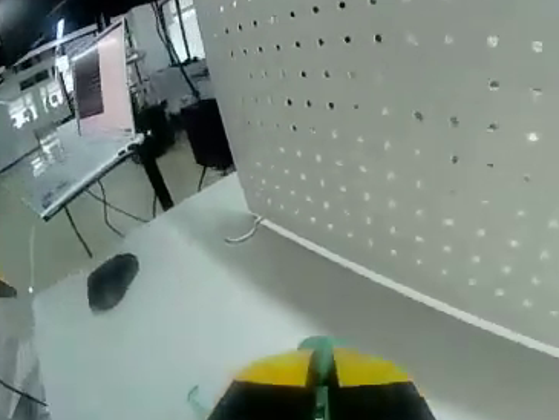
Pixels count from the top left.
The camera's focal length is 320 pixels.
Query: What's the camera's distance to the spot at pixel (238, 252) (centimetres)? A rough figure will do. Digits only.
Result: 42
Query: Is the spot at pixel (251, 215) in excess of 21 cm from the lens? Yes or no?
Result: yes
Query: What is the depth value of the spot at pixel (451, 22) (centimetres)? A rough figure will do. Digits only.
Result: 14
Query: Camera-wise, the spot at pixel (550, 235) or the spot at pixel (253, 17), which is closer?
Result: spot at pixel (550, 235)
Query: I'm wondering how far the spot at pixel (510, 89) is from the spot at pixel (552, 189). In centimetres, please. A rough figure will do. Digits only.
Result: 6
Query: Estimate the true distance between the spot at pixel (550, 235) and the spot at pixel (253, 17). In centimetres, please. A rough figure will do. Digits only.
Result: 30
